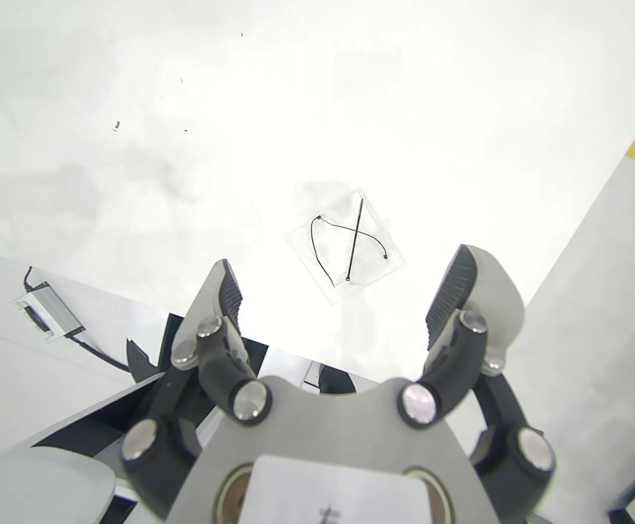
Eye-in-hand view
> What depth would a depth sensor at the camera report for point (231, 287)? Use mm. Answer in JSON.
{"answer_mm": 105}
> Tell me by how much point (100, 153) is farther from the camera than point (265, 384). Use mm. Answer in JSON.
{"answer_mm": 195}
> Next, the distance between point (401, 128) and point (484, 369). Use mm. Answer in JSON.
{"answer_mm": 231}
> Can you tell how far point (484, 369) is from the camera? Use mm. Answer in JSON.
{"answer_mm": 71}
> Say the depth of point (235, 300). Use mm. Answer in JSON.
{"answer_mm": 105}
